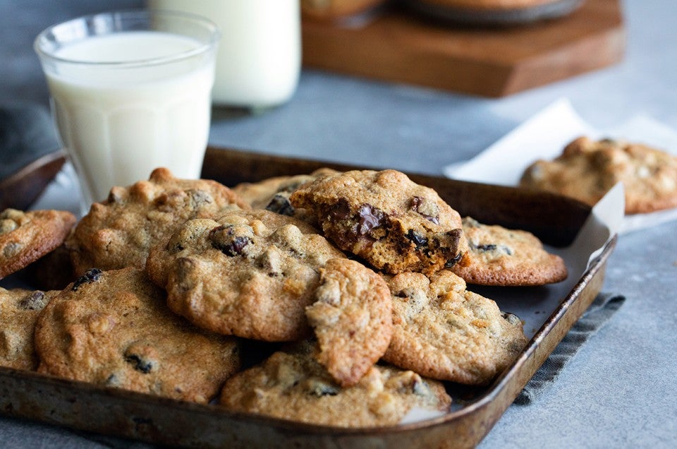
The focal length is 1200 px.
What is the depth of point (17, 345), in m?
0.42
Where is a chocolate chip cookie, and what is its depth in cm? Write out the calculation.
Position in the image: (328, 398)
Endpoints: (224, 387), (450, 400)
Apparent span = sqrt((450 - 224)^2 + (400 - 387)^2) = 226 px
True span: about 7.5 cm
Depth = focal length * true span / apparent span = 1200 * 7.5 / 226 = 39.8 cm
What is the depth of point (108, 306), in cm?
42.8
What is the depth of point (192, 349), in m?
0.42
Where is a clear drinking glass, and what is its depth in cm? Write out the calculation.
Position in the image: (130, 94)
Endpoints: (104, 198), (146, 10)
Apparent span = sqrt((146 - 104)^2 + (198 - 10)^2) = 193 px
True span: about 8.9 cm
Depth = focal length * true span / apparent span = 1200 * 8.9 / 193 = 55.3 cm
